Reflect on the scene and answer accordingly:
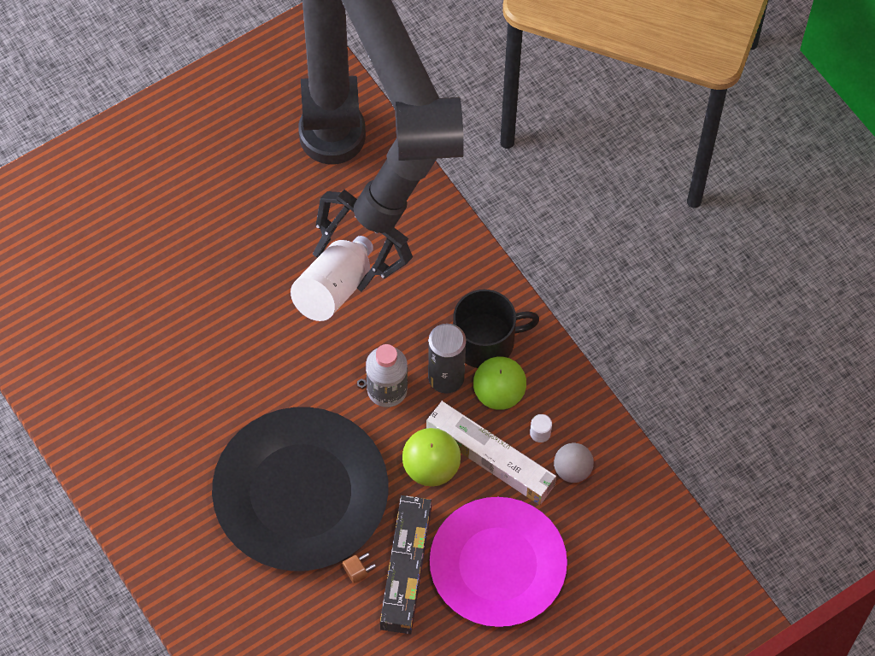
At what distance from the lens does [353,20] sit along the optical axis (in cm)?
303.4

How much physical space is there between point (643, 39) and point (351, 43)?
0.76 meters

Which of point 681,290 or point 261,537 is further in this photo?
point 681,290

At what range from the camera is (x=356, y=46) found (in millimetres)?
4614

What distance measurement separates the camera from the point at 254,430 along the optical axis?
11.026 ft

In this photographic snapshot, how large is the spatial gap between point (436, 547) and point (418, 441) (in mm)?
152

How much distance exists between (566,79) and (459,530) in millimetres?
1518

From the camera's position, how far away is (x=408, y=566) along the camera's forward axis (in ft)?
10.66

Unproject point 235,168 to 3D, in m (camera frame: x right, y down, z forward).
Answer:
(-0.310, -0.244, 3.566)

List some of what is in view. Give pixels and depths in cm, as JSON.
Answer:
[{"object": "ball", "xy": [573, 462], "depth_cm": 330.0}, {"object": "box", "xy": [406, 565], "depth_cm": 325.1}]

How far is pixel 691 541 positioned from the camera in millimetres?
3308

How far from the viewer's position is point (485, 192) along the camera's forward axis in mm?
4472

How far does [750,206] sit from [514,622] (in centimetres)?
147.1

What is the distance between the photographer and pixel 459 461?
330.8cm

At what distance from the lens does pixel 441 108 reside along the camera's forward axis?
2995 millimetres

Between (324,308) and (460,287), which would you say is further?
(460,287)

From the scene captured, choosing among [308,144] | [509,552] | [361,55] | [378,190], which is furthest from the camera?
[361,55]

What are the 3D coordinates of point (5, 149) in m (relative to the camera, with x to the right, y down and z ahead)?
(-0.836, -0.345, 4.505)
